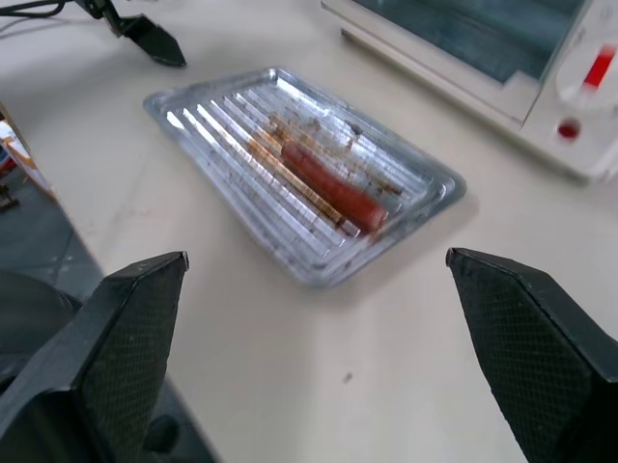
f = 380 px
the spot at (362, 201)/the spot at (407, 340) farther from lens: The spot at (362, 201).
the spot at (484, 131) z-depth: 13 inches.
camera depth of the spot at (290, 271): 9 inches.
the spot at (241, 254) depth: 9 inches.
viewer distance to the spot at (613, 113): 9 inches.
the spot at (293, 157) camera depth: 11 inches.
